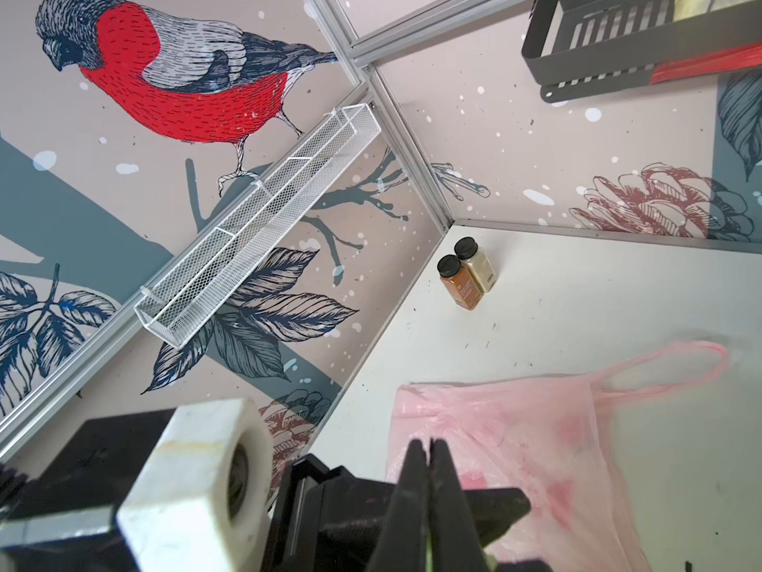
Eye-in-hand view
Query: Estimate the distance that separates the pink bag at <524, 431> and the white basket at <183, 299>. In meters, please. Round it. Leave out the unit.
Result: 0.51
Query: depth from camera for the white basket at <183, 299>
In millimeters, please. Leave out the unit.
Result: 486
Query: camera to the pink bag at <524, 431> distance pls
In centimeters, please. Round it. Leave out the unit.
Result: 48
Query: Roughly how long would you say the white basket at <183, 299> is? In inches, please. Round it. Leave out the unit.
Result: 18
